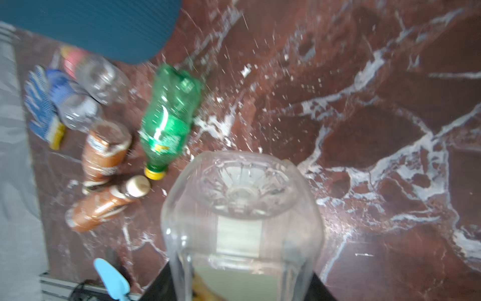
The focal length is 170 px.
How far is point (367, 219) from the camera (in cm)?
17.8
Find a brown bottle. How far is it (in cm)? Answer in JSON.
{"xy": [99, 207], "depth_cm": 28.8}
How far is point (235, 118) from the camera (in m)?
0.23
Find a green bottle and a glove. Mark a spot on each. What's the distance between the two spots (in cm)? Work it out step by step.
Green bottle: pixel (167, 118), depth ≈ 20.9 cm
Glove: pixel (45, 126), depth ≈ 44.4 cm
Offset in the image plane ≈ 41.3 cm
Depth offset = 44.4 - 20.9 = 23.5 cm
Total distance = √(offset in the image plane² + depth offset²) = √(41.3² + 23.5²) = 47.5 cm
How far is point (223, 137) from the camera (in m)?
0.24
